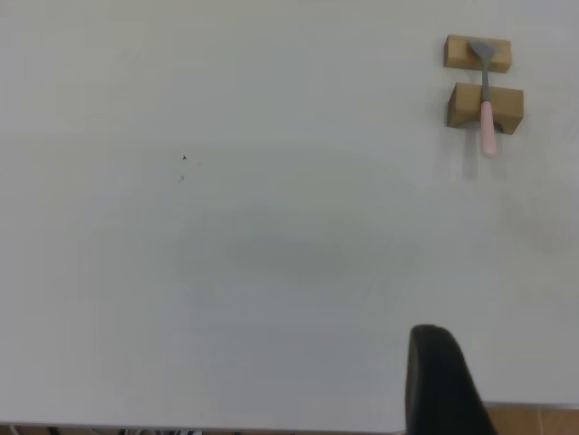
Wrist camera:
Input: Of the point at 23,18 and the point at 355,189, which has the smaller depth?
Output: The point at 355,189.
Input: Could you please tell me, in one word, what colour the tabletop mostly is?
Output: White
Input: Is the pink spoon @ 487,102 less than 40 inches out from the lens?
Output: Yes.
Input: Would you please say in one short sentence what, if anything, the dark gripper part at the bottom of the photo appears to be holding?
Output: It doesn't appear to be holding anything.
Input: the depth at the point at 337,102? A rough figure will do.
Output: 23 inches.
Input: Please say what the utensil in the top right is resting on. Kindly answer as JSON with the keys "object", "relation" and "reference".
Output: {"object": "utensil", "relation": "on", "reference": "two brown blocks"}
